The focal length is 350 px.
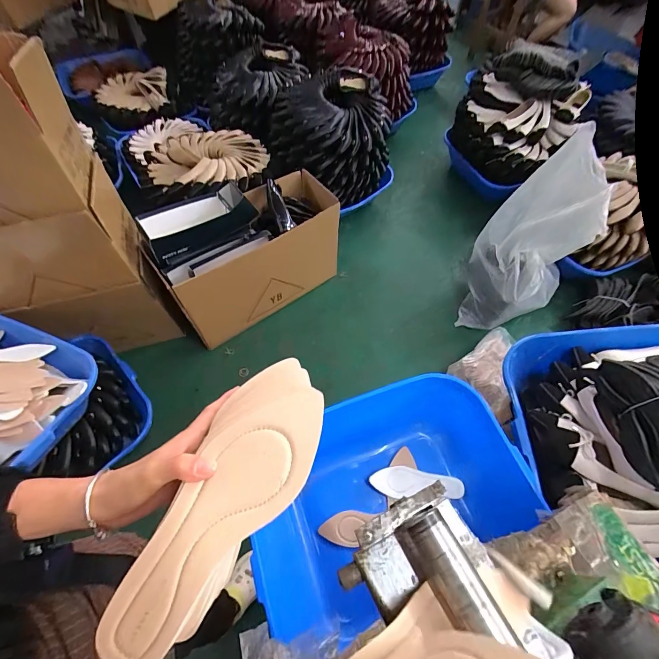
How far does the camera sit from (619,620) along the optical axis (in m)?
0.36

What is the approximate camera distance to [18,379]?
3.124 ft

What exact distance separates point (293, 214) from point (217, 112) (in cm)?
100.1

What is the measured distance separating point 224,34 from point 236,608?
2.56 metres

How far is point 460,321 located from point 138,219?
51.38 inches

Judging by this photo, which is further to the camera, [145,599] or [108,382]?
[108,382]

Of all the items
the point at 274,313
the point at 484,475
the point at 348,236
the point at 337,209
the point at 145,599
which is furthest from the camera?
the point at 348,236

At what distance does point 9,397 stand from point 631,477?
1454 mm

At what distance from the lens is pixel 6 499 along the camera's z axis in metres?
0.27

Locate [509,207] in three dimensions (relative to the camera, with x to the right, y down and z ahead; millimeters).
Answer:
(719, -486, 1398)

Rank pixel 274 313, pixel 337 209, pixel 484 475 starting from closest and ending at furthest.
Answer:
1. pixel 484 475
2. pixel 337 209
3. pixel 274 313

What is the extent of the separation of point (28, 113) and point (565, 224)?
1527 mm

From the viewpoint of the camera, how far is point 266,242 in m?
1.22

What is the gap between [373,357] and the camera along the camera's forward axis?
1.58m

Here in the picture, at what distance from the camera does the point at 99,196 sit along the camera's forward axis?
48.28 inches

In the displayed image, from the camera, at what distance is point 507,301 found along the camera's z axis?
52.86 inches

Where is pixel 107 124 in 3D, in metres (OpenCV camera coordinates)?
(-1.414, -1.305, 2.219)

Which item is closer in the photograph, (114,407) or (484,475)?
(484,475)

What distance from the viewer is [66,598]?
13.32 inches

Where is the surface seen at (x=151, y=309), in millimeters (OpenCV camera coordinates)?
(-664, -73, 1300)

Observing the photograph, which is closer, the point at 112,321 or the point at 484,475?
the point at 484,475

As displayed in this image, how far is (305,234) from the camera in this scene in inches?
49.93

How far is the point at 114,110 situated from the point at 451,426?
102.76 inches
